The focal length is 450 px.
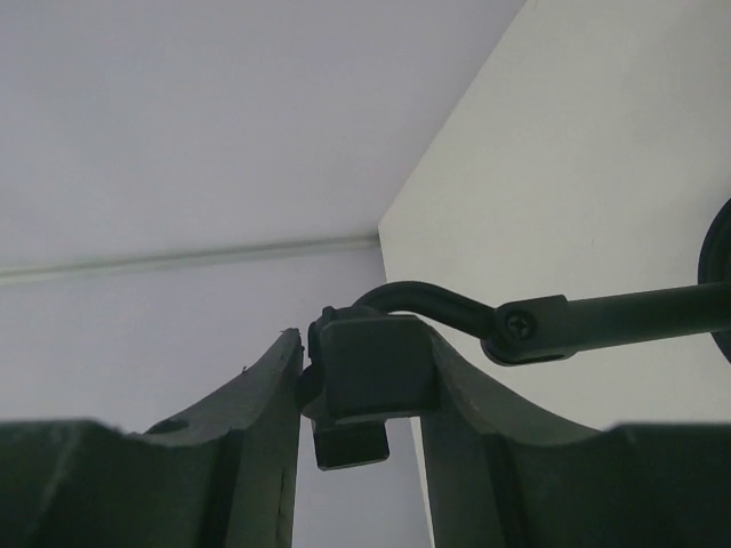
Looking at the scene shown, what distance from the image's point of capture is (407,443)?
88.4 centimetres

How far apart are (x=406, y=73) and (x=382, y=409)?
394 millimetres

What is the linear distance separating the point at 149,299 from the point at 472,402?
2.874ft

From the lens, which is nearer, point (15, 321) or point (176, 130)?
point (176, 130)

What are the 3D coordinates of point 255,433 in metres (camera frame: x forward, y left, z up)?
(0.073, 0.018, -0.025)

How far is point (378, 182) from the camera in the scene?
67.5cm

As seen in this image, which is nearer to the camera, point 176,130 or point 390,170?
point 176,130

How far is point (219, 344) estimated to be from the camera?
2.795 feet

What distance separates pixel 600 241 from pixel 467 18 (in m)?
0.214

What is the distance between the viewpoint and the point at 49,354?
0.790 meters

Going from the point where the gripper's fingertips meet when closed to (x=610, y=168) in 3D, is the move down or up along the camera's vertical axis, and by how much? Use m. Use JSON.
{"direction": "up", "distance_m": 0.092}

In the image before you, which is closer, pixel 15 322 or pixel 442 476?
pixel 442 476

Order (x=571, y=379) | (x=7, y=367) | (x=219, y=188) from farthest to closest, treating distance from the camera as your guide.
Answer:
(x=7, y=367), (x=219, y=188), (x=571, y=379)

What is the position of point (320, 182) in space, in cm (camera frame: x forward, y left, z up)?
(64.2, 6.7, 14.1)

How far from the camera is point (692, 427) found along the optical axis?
3.4 cm

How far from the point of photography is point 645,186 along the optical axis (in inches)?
10.48

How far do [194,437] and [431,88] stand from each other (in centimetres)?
46.2

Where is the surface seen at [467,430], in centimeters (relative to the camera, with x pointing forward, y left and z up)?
(6.7, -1.5, -2.3)

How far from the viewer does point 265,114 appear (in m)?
0.461

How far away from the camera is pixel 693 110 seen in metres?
0.232

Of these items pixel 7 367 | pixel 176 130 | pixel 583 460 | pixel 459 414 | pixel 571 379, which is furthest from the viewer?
pixel 7 367

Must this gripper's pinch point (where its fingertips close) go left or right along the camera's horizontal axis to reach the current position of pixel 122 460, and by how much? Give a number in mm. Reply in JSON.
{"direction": "left", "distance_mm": 20}

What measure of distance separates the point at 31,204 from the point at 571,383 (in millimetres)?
662

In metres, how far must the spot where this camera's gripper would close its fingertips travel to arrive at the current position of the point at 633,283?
0.218

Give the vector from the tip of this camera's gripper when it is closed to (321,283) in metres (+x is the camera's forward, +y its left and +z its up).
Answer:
(0.767, 0.092, 0.010)

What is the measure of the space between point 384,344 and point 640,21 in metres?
0.271

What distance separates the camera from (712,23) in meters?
0.220
